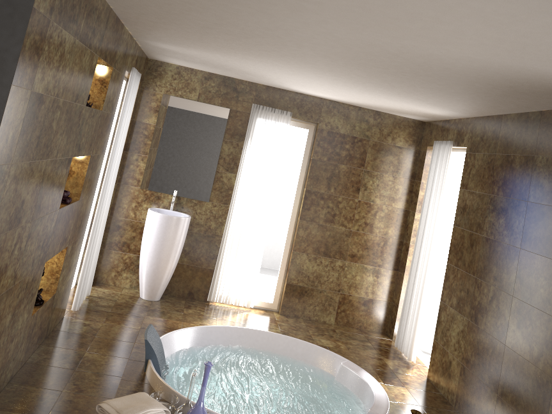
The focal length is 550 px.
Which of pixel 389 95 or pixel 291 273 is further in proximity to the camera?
pixel 291 273

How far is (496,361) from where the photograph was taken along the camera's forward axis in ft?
14.6

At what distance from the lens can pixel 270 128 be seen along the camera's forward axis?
20.7 feet

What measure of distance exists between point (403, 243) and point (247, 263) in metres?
1.84

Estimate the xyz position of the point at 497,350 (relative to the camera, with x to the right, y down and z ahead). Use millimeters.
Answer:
(1681, 1063, 4442)

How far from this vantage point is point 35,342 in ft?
14.0

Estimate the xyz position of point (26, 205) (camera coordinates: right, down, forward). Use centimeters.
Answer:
(-135, -2, 310)

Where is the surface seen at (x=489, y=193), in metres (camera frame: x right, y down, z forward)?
(1.86, -0.12, 4.84)

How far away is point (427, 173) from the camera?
6.41 m

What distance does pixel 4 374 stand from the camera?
3640 millimetres

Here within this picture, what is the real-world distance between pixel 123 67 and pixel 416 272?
364 cm

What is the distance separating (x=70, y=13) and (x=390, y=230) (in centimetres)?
467

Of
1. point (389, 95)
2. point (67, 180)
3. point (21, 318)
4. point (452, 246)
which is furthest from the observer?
point (452, 246)

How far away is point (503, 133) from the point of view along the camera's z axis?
474 cm

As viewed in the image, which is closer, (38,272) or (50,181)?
(50,181)

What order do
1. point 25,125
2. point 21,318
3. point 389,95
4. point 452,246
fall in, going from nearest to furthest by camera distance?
point 25,125 → point 21,318 → point 389,95 → point 452,246

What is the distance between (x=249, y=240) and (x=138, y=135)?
5.60 ft

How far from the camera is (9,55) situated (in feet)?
7.74

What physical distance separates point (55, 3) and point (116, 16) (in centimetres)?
141

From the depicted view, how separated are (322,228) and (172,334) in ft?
7.96

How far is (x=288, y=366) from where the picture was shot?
488cm

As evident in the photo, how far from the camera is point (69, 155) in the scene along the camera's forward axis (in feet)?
12.2

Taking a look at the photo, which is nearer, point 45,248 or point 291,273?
point 45,248
